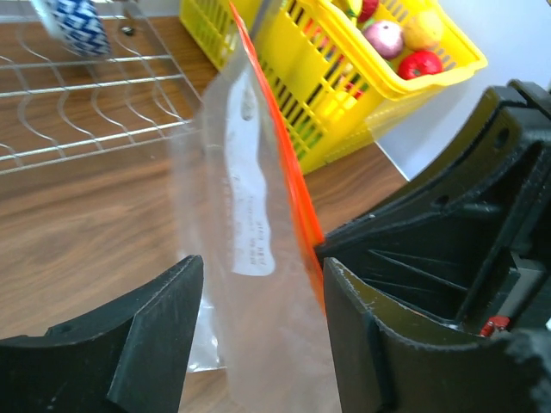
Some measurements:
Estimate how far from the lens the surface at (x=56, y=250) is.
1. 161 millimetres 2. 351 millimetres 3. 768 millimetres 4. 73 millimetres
2
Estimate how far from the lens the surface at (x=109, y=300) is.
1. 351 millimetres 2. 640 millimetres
1
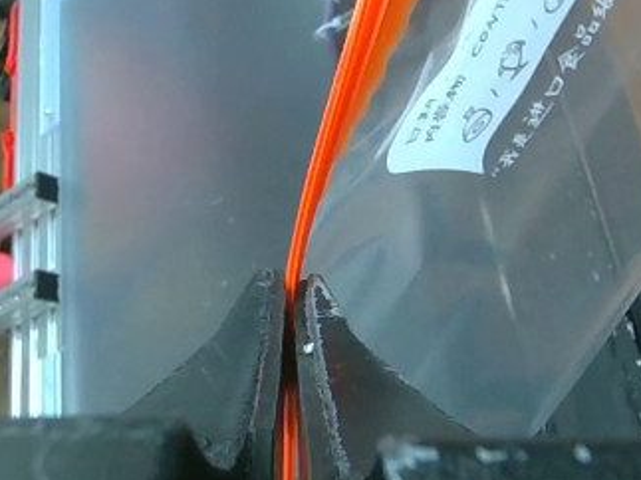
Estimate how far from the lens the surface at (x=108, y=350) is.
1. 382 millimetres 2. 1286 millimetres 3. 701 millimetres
3
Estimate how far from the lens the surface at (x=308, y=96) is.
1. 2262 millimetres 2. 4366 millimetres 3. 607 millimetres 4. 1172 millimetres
3
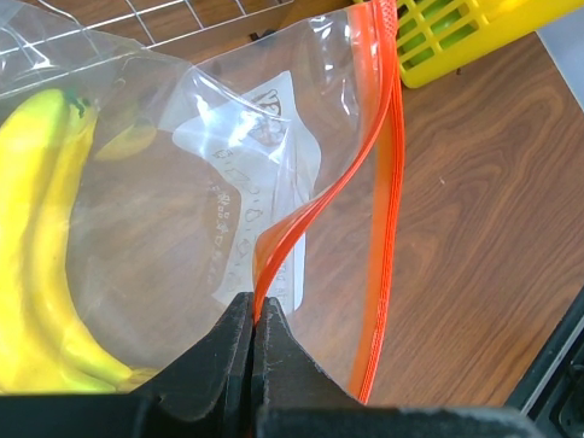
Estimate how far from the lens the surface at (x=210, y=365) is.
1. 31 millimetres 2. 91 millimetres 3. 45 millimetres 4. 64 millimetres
2
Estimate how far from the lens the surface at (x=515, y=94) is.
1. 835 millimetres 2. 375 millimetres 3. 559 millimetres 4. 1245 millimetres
3
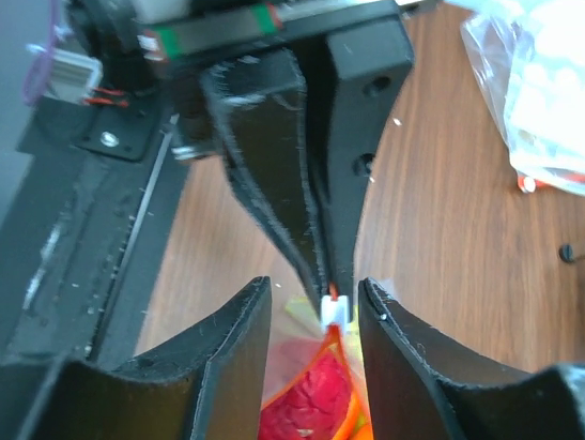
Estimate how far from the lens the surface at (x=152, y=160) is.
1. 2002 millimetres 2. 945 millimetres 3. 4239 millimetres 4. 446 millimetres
4
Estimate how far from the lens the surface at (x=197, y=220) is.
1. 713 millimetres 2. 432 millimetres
2
